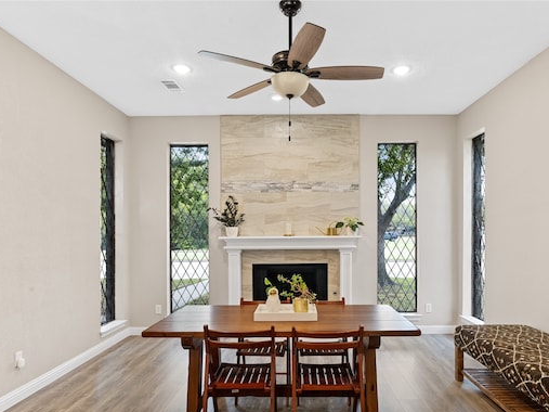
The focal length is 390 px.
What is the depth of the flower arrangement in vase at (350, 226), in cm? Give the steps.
Endpoints: (336, 221), (364, 225)
Real size ≈ 34.3 cm
Size in pixels = √((364 - 336)² + (225 - 221)²) = 28 px
Distance from the camera = focal length · real size / size in pixels = 390 · 34.3 / 28 = 477.7 cm
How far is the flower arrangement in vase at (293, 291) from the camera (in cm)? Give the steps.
Endpoints: (266, 294), (316, 295)
Real size ≈ 35.7 cm
Size in pixels = √((316 - 266)² + (295 - 294)²) = 50 px
Distance from the camera = focal length · real size / size in pixels = 390 · 35.7 / 50 = 278.5 cm
